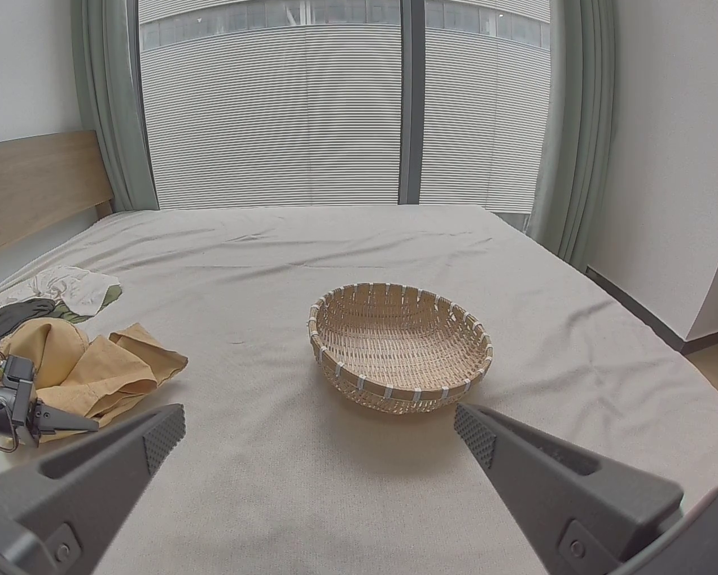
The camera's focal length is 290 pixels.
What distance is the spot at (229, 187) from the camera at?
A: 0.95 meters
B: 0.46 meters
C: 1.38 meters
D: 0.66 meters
C

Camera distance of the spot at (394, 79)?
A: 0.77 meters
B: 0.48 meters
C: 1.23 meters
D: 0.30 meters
C

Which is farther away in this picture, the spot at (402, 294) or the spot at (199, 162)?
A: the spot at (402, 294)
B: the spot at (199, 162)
B

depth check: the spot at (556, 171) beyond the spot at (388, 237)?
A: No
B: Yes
B

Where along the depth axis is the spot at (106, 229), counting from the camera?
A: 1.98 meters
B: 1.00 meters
B

